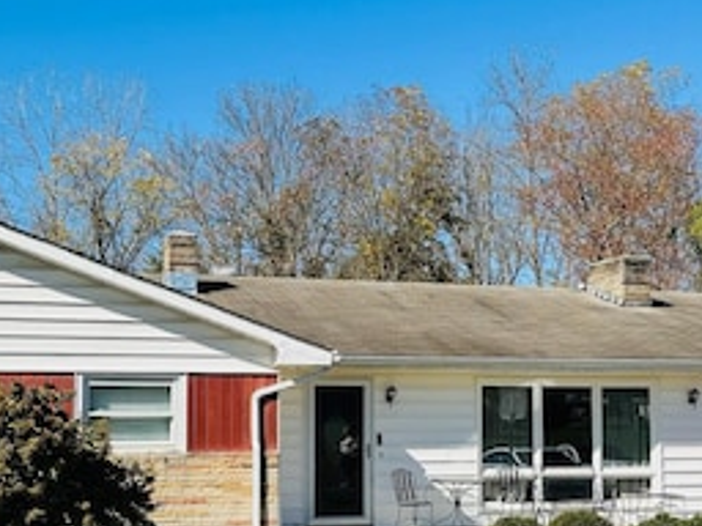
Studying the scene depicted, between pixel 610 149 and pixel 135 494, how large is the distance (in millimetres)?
25734

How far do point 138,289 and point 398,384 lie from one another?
13.1 ft

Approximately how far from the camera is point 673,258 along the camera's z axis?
36926 mm

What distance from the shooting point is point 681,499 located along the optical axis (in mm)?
18600

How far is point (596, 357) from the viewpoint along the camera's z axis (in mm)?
17989

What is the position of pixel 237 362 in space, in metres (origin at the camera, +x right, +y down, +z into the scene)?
(-1.29, 1.13, 15.82)

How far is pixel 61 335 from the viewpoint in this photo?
600 inches

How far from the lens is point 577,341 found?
18.8 m

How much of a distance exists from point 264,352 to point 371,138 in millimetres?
23155

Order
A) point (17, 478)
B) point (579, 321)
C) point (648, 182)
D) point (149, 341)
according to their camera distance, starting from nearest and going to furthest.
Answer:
point (17, 478) < point (149, 341) < point (579, 321) < point (648, 182)

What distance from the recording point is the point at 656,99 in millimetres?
38072

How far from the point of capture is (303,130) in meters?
38.3

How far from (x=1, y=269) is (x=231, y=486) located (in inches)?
138

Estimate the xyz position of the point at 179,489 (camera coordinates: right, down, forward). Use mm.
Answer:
(-1894, 2494, 15458)

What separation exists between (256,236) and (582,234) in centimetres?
880

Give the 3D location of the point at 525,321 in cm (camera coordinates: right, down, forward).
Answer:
(250, 84, 2000)

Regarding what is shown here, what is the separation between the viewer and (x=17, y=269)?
15.1 meters

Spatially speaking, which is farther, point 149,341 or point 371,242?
point 371,242

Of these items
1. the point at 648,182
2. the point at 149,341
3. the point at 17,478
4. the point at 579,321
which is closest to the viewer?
the point at 17,478

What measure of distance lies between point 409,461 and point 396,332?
5.76ft

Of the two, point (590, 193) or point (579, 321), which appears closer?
point (579, 321)

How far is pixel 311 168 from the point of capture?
38064 mm

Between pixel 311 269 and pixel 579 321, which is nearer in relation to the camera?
pixel 579 321
